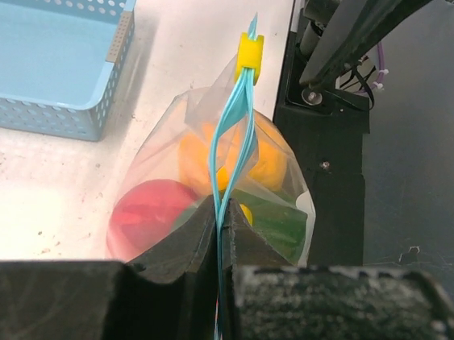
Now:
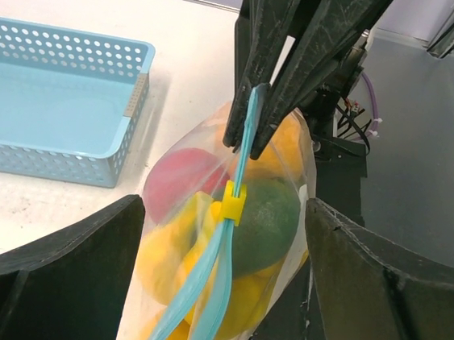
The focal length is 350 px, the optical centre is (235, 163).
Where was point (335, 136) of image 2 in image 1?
[338, 88]
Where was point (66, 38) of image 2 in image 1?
out of view
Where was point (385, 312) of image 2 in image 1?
on the gripper
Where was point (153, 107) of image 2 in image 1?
[140, 51]
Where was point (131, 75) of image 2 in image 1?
[113, 13]
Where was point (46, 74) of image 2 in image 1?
[15, 10]
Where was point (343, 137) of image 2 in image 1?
[344, 88]
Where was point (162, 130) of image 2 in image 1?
[150, 77]
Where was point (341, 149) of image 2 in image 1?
[344, 102]
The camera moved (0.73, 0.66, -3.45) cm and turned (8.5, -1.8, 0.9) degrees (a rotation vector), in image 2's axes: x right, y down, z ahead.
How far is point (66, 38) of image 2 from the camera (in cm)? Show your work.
Match in image 1: out of view, so can't triangulate
Estimated depth ≈ 50.2 cm
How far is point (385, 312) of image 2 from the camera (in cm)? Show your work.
Match in image 1: it moves with the camera, so can't triangulate
Estimated depth ≈ 6.7 cm
